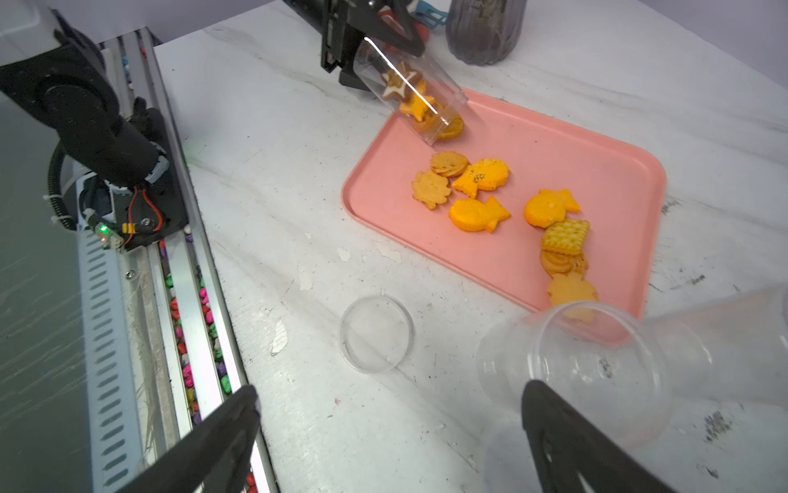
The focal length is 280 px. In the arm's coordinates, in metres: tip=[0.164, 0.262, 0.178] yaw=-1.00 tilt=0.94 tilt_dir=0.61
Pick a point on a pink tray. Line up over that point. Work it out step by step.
Pink tray: pixel (575, 141)
Where the gripper would land: (401, 395)
Error right in the image ≈ 0.213 m
Error up in the image ≈ 0.253 m
Image right, in the arm's axes = (cos(yaw), sin(yaw)) = (cos(-1.00), sin(-1.00)) = (0.540, -0.841)
Image up, in the arm's axes = (-sin(yaw), cos(yaw)) = (0.841, 0.540)
Move = error right × image right + error up × image up = 0.213 × (0.540, -0.841) + 0.253 × (0.841, 0.540) = (0.328, -0.043) m
Target = tip + move = (0.164, 0.262) + (0.328, -0.043) = (0.492, 0.219) m
Length of the move = √(0.328² + (-0.043)²) = 0.331 m
Lined up already (within 0.02 m)? 0.331 ≥ 0.02, so no
